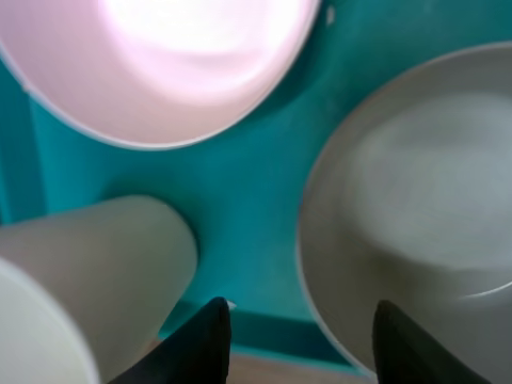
Prompt: need to line up on the teal tray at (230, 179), how much each way
[cm] No need to be exact. Number only. Count left and down as positive.
Response: 3, -1

Prompt: Along the approach vector, what's the offset from the TCP to the teal tray in cm? No need to be exact. Number only.
Response: 8

